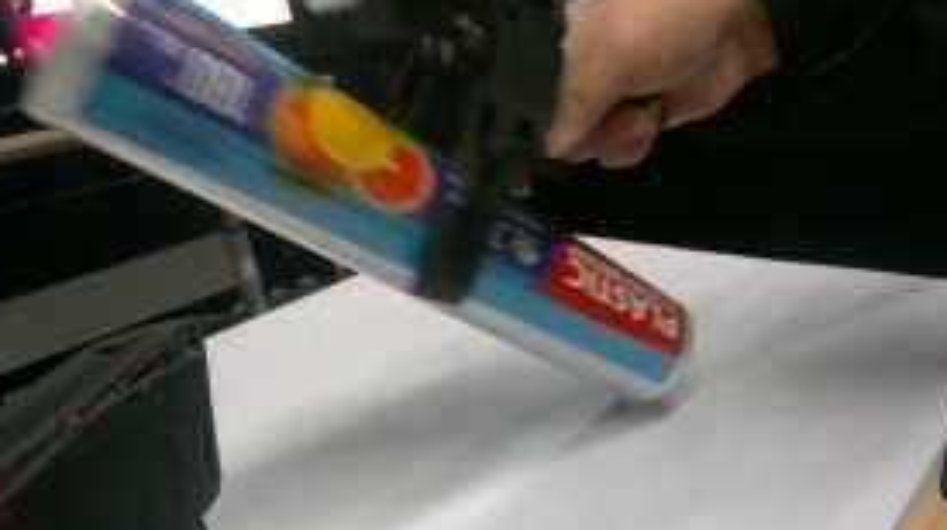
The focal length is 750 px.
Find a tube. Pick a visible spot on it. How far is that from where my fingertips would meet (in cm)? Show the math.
Where the fingertips would meet: at (573, 373), depth ≈ 11.4 cm
Tube: at (229, 101), depth ≈ 26.5 cm
Forward = object depth - fingertip depth = 26.5 - 11.4 = 15.1 cm
Right of the fingertips ≈ -10.9 cm
Down from the fingertips ≈ -8.7 cm
Total distance = √(forward² + right² + down²) = √(15.1² + (-10.9)² + (-8.7)²) = 20.6 cm
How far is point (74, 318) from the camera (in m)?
1.845
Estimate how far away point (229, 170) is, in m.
0.272
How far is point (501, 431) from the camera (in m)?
0.419
